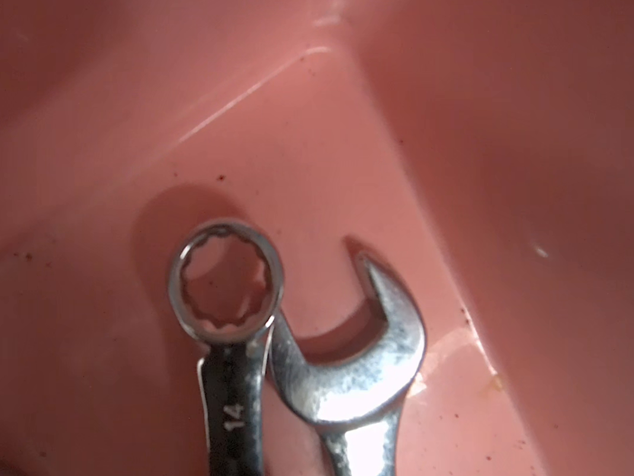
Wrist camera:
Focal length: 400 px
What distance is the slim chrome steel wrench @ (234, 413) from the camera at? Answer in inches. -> 3.1 inches or so.
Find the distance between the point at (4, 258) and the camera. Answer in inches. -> 2.8 inches, roughly.
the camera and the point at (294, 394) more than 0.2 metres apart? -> no
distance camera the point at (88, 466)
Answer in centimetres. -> About 7.7 centimetres.
